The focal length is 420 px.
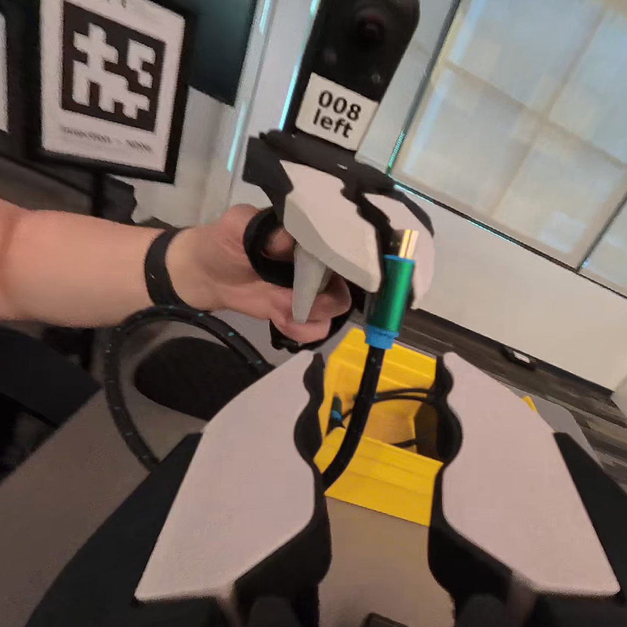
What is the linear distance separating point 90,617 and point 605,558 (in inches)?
3.08

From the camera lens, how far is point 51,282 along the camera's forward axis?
378 millimetres

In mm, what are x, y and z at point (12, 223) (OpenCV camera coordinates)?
(-236, -65, 405)

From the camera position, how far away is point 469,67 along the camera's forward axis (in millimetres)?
2566

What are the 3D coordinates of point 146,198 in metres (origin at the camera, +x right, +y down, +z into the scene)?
(-0.931, -0.630, 2.827)

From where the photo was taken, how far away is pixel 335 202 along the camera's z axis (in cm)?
17.2

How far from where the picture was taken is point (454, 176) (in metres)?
2.787

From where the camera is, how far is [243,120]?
2.748 m

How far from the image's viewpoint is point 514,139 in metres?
2.643

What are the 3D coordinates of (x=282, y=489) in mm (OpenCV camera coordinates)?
(-5, 34, 77)

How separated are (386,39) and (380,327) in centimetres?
16.1

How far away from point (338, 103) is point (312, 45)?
27 mm

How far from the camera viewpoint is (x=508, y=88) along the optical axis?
256.1cm

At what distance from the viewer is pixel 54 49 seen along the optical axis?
2.573ft

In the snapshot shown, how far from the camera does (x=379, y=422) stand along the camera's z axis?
1.811 ft
